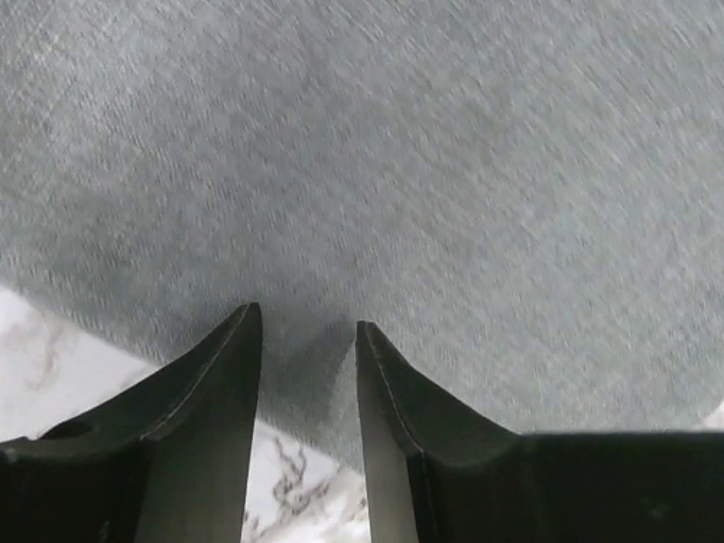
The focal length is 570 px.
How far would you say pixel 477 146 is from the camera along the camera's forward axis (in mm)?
146

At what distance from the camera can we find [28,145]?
0.419ft

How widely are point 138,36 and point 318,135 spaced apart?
47 millimetres

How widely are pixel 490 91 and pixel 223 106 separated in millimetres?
65

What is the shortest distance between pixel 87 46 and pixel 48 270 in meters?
0.058

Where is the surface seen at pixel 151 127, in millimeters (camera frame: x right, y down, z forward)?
(-50, -34, 131)

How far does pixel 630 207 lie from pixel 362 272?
77mm

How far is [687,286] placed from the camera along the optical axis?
0.178 metres

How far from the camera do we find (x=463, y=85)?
0.139 m

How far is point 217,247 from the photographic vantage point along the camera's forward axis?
0.483 ft

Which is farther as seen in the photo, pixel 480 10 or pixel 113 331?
pixel 113 331

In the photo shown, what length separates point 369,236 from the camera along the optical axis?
0.500 feet

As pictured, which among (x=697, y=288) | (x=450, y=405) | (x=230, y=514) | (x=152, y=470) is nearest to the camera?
(x=152, y=470)

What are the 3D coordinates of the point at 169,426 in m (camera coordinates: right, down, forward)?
(-0.027, 0.022, 0.078)

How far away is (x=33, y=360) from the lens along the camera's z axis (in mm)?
153

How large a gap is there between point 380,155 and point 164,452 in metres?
0.094

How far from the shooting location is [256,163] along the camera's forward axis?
13.9cm

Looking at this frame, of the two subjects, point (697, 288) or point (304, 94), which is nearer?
point (304, 94)

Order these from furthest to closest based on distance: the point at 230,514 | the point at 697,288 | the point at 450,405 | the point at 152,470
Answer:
1. the point at 697,288
2. the point at 230,514
3. the point at 450,405
4. the point at 152,470

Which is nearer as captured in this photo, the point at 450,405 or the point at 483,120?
the point at 450,405

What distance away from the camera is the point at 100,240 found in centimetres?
14.1

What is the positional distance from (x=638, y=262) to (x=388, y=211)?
7.8 cm

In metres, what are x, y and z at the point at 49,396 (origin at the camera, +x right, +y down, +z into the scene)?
(-0.091, 0.036, 0.159)
